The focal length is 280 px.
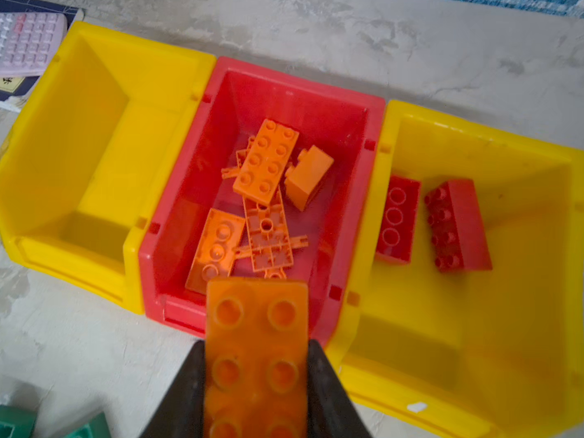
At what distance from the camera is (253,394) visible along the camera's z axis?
0.257 ft

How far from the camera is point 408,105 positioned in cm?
18.8

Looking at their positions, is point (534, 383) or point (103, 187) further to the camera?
point (103, 187)

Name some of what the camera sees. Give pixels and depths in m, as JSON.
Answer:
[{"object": "red bin", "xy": [291, 91], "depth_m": 0.190}, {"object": "orange eight-stud brick", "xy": [257, 373], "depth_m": 0.079}]

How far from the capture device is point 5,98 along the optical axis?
0.235m

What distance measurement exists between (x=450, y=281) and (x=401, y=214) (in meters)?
0.066

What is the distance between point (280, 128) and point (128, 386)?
227 millimetres

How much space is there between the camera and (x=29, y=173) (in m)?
0.179

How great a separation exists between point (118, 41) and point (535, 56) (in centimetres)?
38.5

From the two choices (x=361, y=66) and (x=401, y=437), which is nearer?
(x=401, y=437)

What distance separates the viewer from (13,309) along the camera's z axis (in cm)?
21.2

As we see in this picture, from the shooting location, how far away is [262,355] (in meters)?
0.080

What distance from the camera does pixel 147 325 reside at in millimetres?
220

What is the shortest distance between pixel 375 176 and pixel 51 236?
260 mm

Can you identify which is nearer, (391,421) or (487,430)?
(487,430)

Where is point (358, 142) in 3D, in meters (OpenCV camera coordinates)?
(0.043, -0.048, 0.193)

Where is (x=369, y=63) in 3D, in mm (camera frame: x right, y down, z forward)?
(76, -148, 289)

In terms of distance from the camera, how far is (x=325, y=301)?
0.515ft
